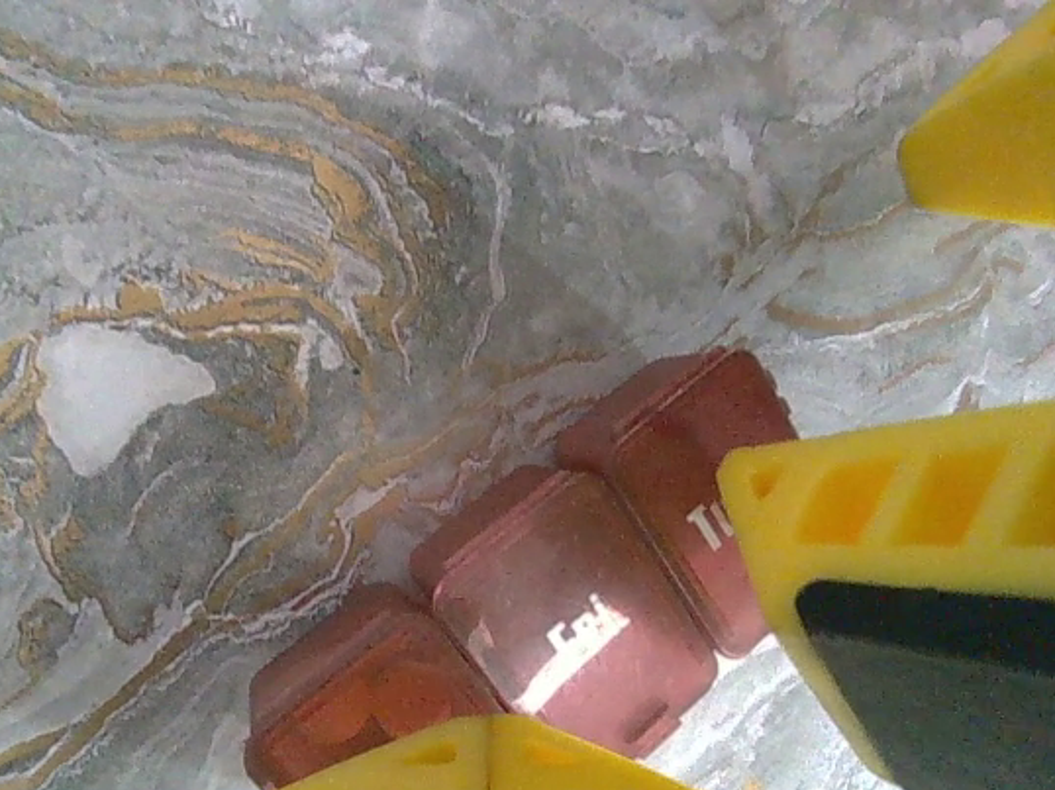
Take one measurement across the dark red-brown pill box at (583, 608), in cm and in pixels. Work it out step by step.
Real size ≈ 2.7 cm
Edge pixels: (491, 682), (652, 554)
Apparent size = √((652 − 491)² + (682 − 554)²) = 206 px
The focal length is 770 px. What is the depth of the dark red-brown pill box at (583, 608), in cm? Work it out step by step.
Distance = focal length × real size ÷ apparent size = 770 × 2.7 ÷ 206 = 10.1 cm
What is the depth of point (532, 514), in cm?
10.0
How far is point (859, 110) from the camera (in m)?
0.135
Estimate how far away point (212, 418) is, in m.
0.106
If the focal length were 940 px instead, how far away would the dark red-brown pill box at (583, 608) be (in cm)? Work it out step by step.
Distance = focal length × real size ÷ apparent size = 940 × 2.7 ÷ 206 = 12.3 cm
